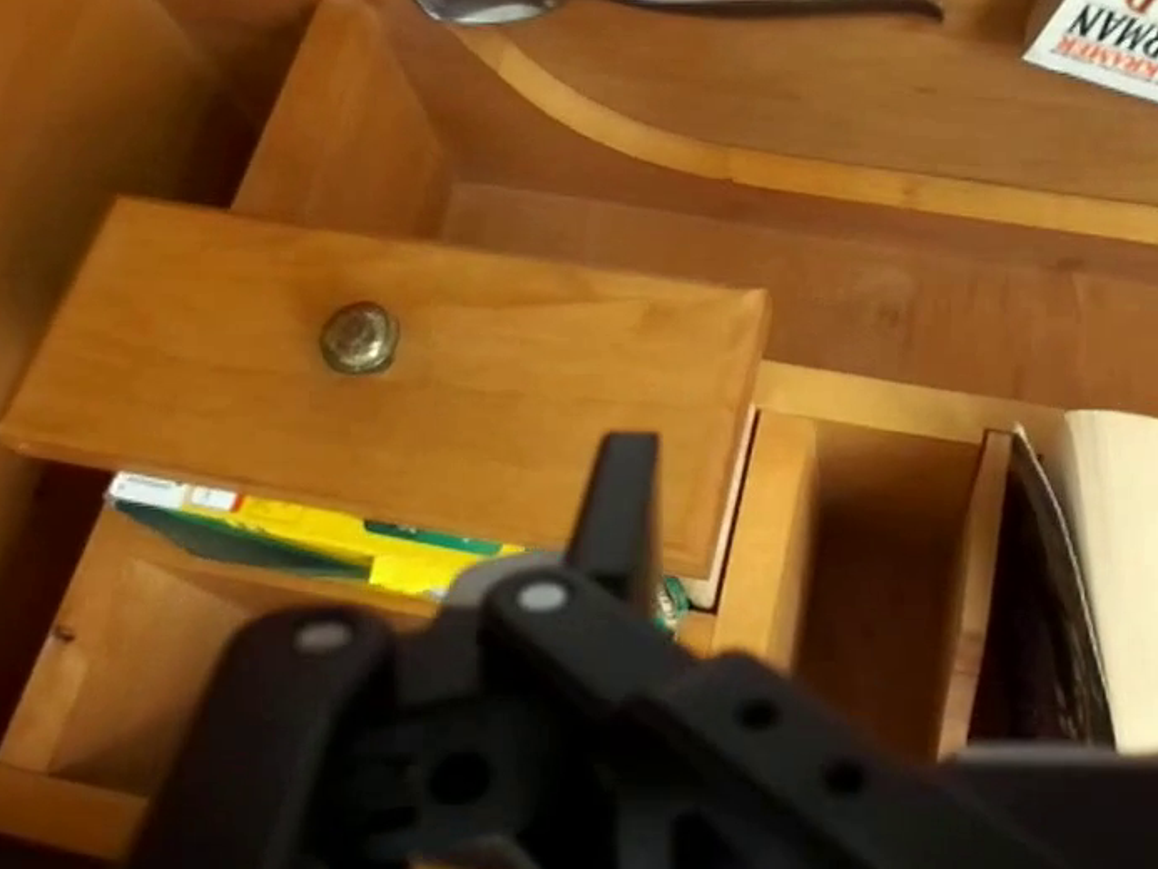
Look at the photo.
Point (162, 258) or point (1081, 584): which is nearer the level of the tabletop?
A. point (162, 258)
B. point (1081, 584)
A
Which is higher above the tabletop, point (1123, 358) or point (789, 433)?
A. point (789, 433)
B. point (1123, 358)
A
